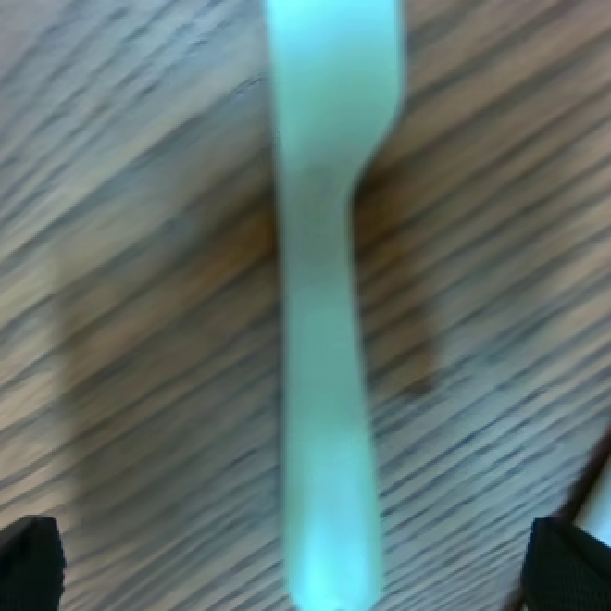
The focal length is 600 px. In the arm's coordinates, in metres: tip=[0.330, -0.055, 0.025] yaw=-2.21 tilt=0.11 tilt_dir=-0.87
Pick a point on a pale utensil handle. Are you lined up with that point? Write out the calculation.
Pale utensil handle: at (332, 493)
Where the gripper would land: (279, 444)
Offset right in the picture ≈ 0.011 m
Offset up in the picture ≈ -0.012 m
Picture right, in the arm's axes = (cos(yaw), sin(yaw)) = (cos(-2.21), sin(-2.21)) = (-0.597, -0.803)
Picture up, in the arm's axes = (-sin(yaw), cos(yaw)) = (0.803, -0.597)
Move = offset right × picture right + offset up × picture up = 0.011 × (-0.597, -0.803) + (-0.012) × (0.803, -0.597) = (-0.016, -0.002) m
New position = tip + move = (0.330, -0.055) + (-0.016, -0.002) = (0.314, -0.057) m
Length of the move = √((-0.016)² + (-0.002)²) = 0.016 m
Lined up (within 0.02 m)? 0.016 < 0.02, so yes
